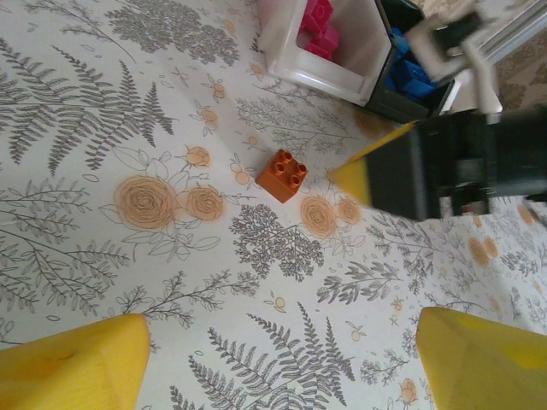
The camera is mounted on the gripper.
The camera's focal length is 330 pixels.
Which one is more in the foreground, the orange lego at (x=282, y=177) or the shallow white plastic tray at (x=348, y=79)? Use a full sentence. Weighing the orange lego at (x=282, y=177) against the shallow white plastic tray at (x=348, y=79) for camera distance, the nearer is the orange lego.
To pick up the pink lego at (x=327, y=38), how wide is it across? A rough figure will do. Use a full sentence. To grasp the pink lego at (x=327, y=38), the gripper must open about 26 millimetres.
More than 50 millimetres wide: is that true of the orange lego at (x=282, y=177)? Nope
